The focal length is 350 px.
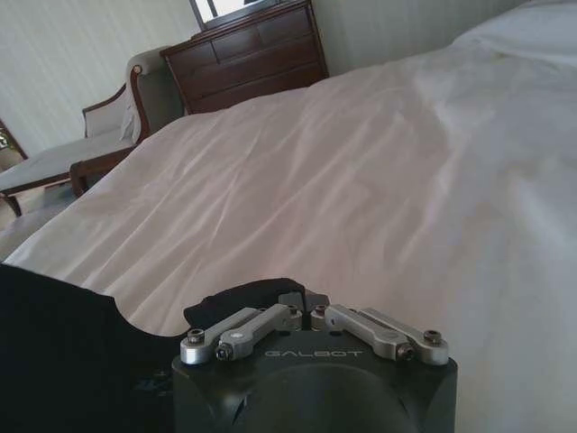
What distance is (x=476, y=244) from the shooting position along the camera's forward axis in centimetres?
34.1

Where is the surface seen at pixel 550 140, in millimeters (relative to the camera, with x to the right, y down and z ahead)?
(331, -99, 435)

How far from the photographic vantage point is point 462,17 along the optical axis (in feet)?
8.78

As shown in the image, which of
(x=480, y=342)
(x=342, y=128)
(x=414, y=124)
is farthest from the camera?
(x=342, y=128)

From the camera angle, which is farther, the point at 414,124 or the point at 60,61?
the point at 60,61

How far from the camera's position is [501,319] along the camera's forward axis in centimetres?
27.2

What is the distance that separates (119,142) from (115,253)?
2515 mm

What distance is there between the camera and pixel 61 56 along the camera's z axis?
3.13 m

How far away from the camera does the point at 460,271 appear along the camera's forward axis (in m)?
0.32

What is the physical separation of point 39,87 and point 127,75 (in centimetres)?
152.4

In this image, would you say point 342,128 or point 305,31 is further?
point 305,31

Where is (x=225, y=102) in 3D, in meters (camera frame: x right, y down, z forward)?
(-0.453, -0.906, 2.727)

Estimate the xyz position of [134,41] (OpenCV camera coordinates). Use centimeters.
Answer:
(-128.4, -153.3, 300.5)

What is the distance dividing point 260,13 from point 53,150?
2.42m

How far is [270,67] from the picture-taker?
2562 millimetres

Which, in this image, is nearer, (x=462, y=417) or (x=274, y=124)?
(x=462, y=417)

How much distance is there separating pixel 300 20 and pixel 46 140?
2.88m

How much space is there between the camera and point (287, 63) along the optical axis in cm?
253.6

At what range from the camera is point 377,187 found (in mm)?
482

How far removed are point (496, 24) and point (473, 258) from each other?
0.94 meters

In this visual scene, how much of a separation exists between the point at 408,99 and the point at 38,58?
366.1 cm

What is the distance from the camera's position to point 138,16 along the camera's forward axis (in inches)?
114.03

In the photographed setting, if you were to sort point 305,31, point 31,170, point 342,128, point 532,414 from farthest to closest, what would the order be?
point 31,170 > point 305,31 > point 342,128 > point 532,414
